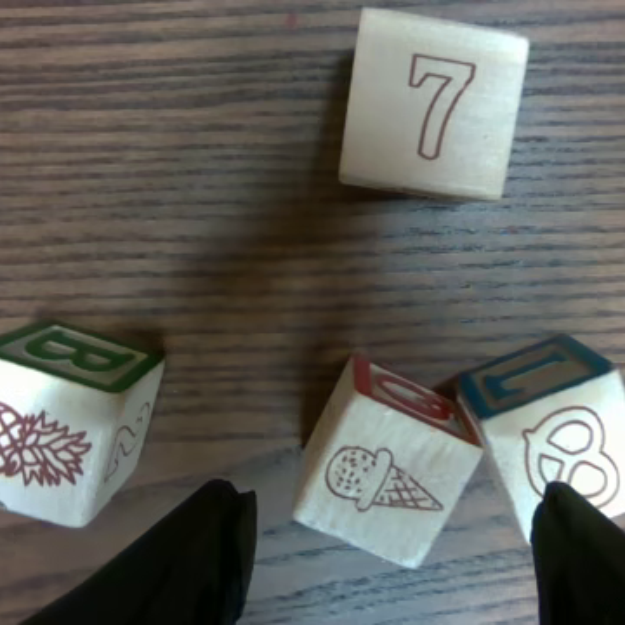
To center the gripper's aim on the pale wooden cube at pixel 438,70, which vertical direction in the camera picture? up
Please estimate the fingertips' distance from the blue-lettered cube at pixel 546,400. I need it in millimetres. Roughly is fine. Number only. 41
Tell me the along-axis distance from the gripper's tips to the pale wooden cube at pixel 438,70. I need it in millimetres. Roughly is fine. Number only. 37
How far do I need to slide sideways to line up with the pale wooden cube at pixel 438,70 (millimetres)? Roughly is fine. 12 right
